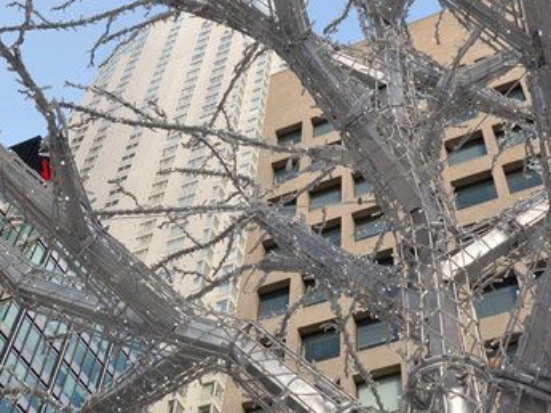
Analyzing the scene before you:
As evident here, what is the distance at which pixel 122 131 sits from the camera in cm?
6497

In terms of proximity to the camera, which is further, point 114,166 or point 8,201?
point 114,166

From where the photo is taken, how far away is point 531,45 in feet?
12.3

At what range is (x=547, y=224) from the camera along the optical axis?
4081 mm

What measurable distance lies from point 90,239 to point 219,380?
98.2 feet

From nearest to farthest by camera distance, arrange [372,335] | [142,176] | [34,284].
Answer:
1. [34,284]
2. [372,335]
3. [142,176]

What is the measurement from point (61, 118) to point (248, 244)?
21678mm

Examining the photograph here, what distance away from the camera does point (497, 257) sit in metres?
5.03

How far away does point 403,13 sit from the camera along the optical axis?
572cm

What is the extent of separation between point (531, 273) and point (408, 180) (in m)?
0.95

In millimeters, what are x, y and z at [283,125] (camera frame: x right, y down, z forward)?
(253, -2631, 27133)

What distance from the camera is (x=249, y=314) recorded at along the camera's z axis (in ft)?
74.6

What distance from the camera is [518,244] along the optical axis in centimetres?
499

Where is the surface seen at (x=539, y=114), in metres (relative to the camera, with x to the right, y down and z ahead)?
(1.18, -0.42, 3.80)

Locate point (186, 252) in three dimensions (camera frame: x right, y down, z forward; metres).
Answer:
(-0.60, 0.31, 5.68)

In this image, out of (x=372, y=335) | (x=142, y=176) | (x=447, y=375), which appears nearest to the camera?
(x=447, y=375)

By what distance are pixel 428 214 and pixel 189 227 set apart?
4713 cm

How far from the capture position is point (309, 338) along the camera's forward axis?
2173 centimetres

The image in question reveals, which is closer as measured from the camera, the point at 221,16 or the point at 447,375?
the point at 447,375

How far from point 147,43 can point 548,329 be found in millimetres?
68861

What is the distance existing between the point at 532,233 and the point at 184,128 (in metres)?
2.04

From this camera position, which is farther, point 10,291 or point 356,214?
point 356,214

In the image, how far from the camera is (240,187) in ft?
16.9
